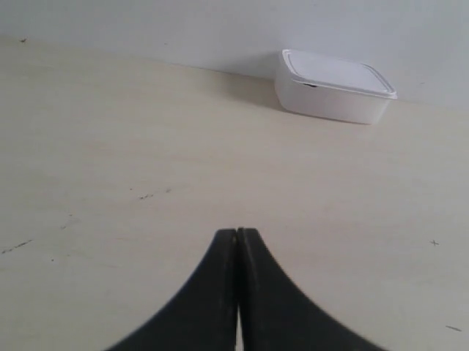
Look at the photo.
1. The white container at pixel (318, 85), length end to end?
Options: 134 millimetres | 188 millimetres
188 millimetres
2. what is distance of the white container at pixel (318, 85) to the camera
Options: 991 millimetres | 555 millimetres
555 millimetres
